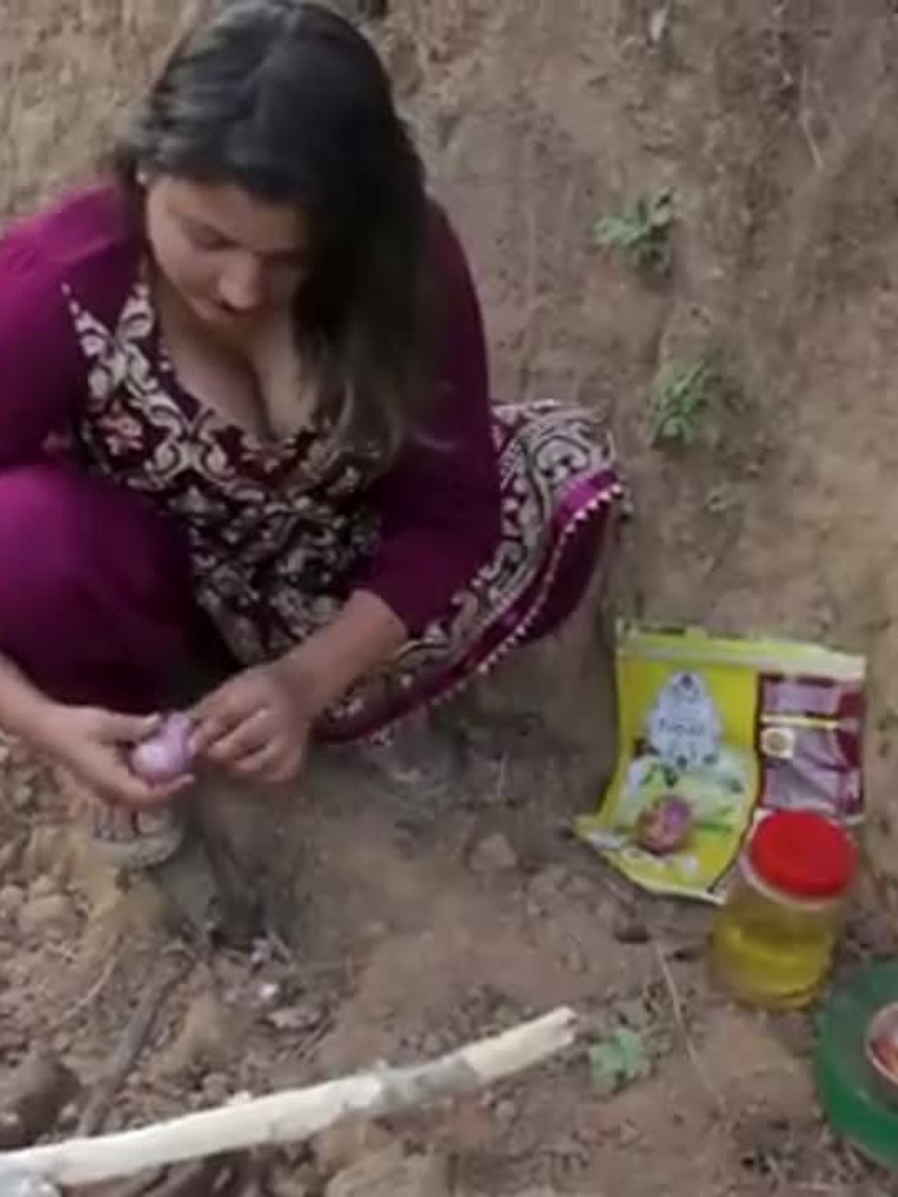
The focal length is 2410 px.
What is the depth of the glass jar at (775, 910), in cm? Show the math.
Opposite edges: (817, 812), (752, 1003)
Real span ≈ 18.5 cm
Span in pixels = √((817 - 752)² + (1003 - 812)²) = 202 px
Depth = focal length · real span / span in pixels = 2410 · 18.5 / 202 = 220.7 cm
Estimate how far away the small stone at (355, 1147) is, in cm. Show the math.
Opposite edges: (316, 1159), (387, 1127)
Real span ≈ 6.5 cm
Span in pixels = √((387 - 316)² + (1159 - 1127)²) = 78 px
Depth = focal length · real span / span in pixels = 2410 · 6.5 / 78 = 200.8 cm
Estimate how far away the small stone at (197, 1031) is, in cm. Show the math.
Opposite edges: (213, 993), (159, 1079)
Real span ≈ 9.0 cm
Span in pixels = √((213 - 159)² + (1079 - 993)²) = 102 px
Depth = focal length · real span / span in pixels = 2410 · 9.0 / 102 = 212.6 cm
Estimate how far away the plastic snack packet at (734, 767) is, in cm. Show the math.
Opposite edges: (577, 820), (862, 818)
Real span ≈ 27.8 cm
Span in pixels = √((862 - 577)² + (820 - 818)²) = 285 px
Depth = focal length · real span / span in pixels = 2410 · 27.8 / 285 = 235.1 cm
